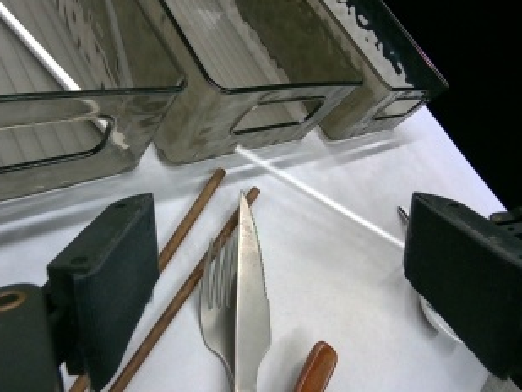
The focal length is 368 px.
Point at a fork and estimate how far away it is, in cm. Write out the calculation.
Location: (215, 303)
Edges: (199, 311), (233, 311)
Apparent size = 233 - 199 = 34 px
Physical size ≈ 1.9 cm
Depth = focal length · physical size / apparent size = 368 · 1.9 / 34 = 20.6 cm
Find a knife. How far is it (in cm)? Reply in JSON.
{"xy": [251, 300], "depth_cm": 20.8}
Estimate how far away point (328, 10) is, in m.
0.321
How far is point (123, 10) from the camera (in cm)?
20.3
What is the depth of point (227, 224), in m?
0.239
